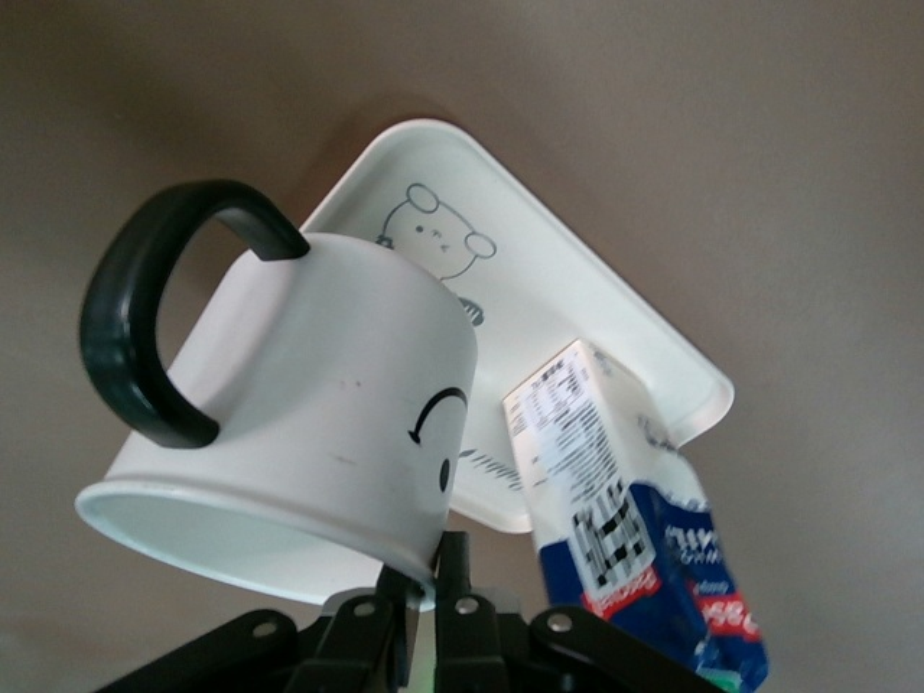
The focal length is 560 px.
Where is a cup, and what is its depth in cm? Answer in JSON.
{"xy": [332, 390], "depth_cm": 12.6}
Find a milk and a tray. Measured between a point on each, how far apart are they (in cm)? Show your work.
Milk: at (607, 475), depth ≈ 29.1 cm
Tray: at (562, 290), depth ≈ 32.6 cm
Gap in the image plane ≈ 10.1 cm
Depth gap = 32.6 - 29.1 = 3.5 cm
Distance = √(gap in the image plane² + depth gap²) = √(10.1² + 3.5²) = 10.7 cm
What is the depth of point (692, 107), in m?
0.27
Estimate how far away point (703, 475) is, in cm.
46.0
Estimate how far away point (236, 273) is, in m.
0.15
